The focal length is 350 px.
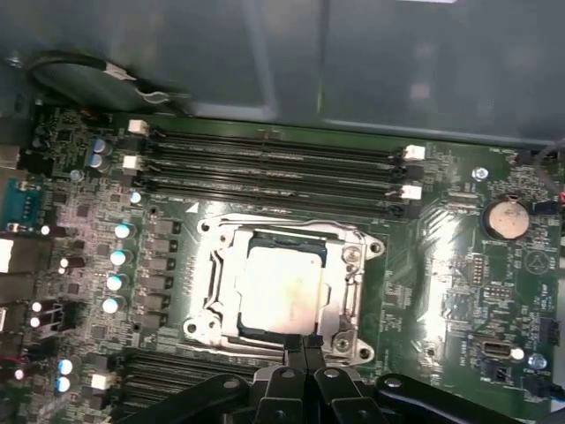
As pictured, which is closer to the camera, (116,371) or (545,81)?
(545,81)

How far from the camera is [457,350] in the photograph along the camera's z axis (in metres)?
0.182

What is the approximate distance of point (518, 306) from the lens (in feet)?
0.597

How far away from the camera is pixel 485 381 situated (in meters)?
0.180

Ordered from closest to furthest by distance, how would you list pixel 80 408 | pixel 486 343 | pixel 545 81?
pixel 545 81
pixel 486 343
pixel 80 408

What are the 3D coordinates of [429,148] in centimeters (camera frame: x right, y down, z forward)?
(8.2, -3.7, 19.3)

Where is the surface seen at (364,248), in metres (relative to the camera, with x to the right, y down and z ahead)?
(0.045, 0.017, 0.187)

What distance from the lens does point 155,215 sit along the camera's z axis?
0.200 metres

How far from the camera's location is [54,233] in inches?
7.71

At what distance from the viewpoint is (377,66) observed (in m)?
0.131

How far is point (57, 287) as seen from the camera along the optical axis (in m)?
0.201

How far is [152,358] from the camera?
191 mm

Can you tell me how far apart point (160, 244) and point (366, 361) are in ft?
0.418

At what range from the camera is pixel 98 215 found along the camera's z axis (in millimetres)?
203

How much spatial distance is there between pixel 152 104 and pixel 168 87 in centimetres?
2.4

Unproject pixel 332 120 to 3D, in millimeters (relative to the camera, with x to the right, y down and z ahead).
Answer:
(28, -52, 190)

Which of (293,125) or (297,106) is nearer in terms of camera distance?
(297,106)

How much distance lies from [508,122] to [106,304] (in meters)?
0.224

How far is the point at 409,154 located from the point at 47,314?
8.39 inches

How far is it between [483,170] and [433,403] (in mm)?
136

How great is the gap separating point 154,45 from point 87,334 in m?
0.159

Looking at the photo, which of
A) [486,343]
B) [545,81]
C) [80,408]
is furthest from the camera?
[80,408]
